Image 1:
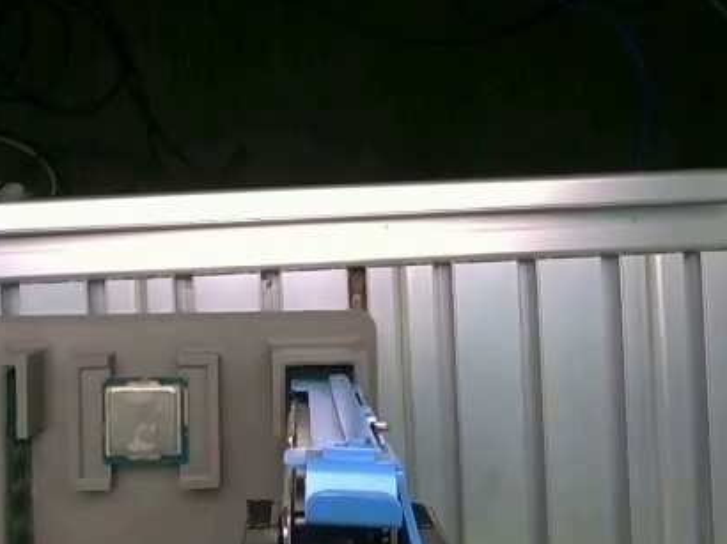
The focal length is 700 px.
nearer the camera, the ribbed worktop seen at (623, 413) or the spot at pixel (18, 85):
the ribbed worktop seen at (623, 413)
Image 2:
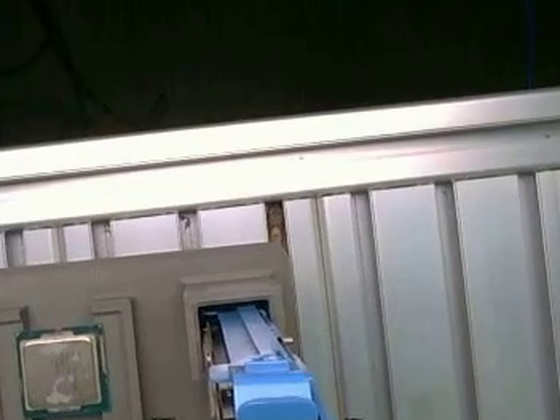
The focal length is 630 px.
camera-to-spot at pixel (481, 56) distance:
1174 mm
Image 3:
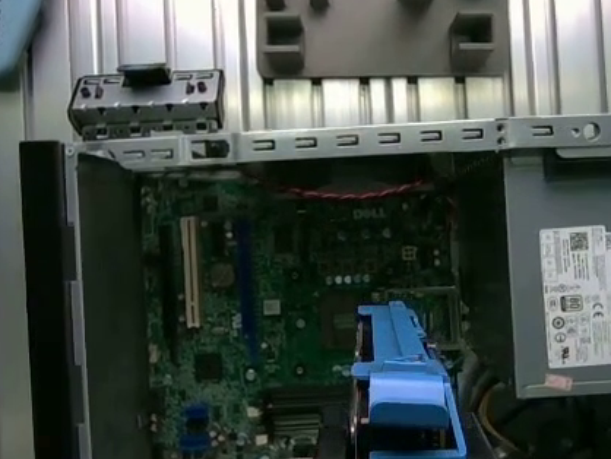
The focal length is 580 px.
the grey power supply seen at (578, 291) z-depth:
308 mm
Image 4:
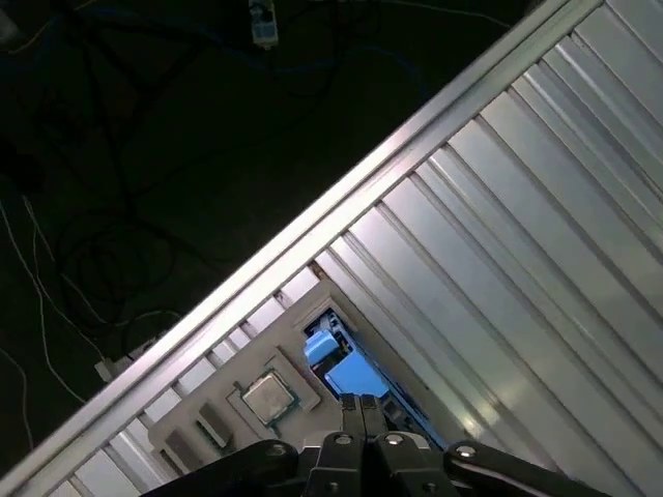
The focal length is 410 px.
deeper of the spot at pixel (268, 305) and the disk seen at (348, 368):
the spot at pixel (268, 305)
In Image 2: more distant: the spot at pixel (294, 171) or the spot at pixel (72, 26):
the spot at pixel (72, 26)
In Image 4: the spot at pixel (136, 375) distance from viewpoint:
355 mm
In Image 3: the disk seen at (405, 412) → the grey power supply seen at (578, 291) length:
225 mm
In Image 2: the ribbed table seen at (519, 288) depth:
305 mm
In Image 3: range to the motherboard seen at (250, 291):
464 mm
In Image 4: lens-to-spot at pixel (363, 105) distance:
1218 mm
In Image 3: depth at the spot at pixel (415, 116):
471 mm
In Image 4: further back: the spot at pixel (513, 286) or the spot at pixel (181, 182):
the spot at pixel (181, 182)
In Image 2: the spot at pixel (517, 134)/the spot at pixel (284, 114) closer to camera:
the spot at pixel (517, 134)
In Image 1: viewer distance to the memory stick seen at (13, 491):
282 mm
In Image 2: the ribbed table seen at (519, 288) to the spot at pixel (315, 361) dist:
102 mm
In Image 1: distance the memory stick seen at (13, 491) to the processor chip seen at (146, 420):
61 mm
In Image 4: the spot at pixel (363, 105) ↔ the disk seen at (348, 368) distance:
1135 mm
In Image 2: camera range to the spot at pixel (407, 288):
299 mm
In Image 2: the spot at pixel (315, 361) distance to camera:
294 mm
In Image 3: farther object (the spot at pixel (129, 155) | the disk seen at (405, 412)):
the spot at pixel (129, 155)
